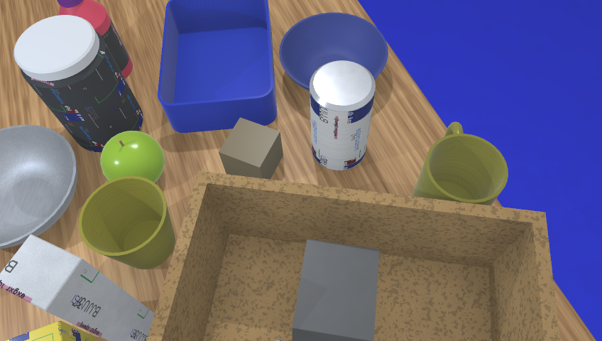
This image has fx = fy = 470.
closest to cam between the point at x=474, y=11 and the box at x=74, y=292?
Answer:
the box at x=74, y=292
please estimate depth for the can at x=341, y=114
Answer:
45.3 centimeters
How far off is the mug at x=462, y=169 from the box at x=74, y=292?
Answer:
38.8 centimeters
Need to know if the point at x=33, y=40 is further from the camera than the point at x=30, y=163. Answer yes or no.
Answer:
no
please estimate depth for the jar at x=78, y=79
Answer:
47.1 centimeters
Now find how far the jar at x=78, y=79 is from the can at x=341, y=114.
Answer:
26.8 centimeters
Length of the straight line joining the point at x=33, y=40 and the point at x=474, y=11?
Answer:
165.8 centimeters
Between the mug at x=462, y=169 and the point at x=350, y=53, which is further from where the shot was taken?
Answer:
the point at x=350, y=53
